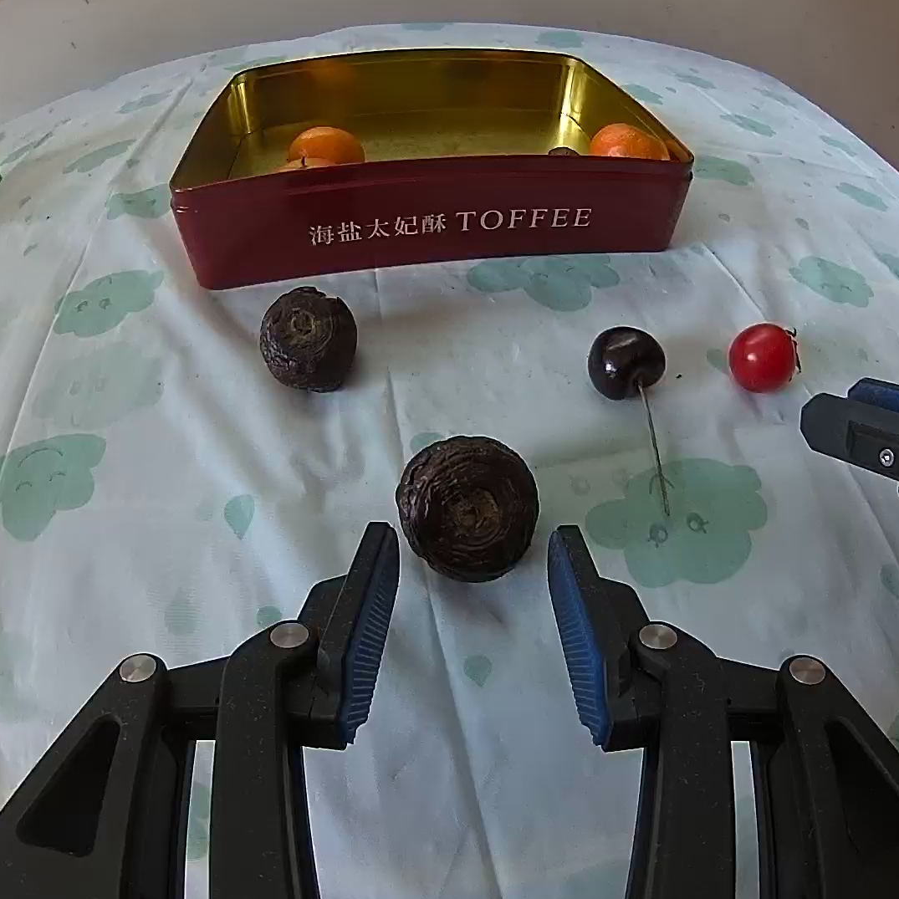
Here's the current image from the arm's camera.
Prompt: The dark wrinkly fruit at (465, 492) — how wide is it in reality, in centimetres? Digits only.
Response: 3.7

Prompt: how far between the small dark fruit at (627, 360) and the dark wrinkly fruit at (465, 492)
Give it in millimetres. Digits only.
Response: 77

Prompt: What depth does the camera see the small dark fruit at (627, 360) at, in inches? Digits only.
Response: 6.7

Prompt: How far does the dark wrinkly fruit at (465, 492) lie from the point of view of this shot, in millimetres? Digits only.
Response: 130

